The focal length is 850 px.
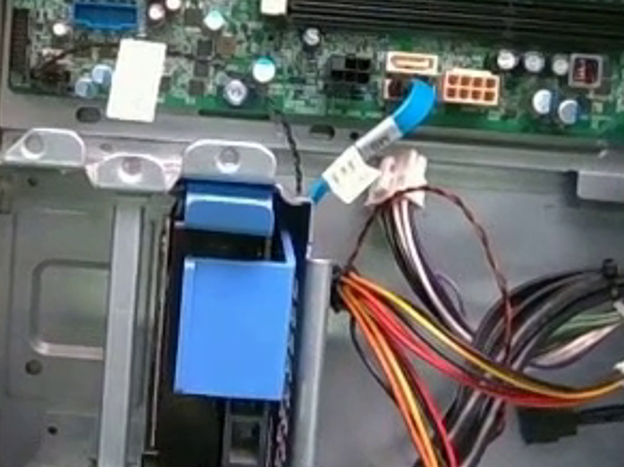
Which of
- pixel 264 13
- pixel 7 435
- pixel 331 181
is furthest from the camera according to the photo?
pixel 7 435

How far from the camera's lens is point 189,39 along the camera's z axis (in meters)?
0.293

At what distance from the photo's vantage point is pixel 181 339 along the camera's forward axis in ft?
0.521

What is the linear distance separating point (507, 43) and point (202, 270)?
18.5 cm

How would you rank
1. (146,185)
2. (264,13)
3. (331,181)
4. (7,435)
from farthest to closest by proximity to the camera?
(7,435), (264,13), (331,181), (146,185)

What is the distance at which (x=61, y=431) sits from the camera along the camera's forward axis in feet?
1.039

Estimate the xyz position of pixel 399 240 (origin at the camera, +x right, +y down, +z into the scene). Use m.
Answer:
(0.029, 0.002, 0.298)

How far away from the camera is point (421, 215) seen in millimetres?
320

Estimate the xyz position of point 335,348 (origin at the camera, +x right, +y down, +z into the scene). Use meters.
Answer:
(0.008, 0.043, 0.325)

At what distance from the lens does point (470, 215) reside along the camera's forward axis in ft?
1.050

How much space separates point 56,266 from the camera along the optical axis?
1.020ft

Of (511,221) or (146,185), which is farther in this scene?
(511,221)

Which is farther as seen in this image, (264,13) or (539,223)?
(539,223)

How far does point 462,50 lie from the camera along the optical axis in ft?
0.998

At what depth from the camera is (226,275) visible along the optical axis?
16.0 cm

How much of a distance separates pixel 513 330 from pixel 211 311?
147 millimetres

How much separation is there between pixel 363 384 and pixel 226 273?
7.02 inches

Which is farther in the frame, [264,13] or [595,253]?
[595,253]

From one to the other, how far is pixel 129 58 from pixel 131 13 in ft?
0.196

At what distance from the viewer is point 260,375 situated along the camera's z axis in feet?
0.536

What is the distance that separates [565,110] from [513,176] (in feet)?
0.105

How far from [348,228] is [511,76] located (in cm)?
7.9

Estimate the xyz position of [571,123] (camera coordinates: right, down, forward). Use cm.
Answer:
(8.9, -3.9, 30.5)
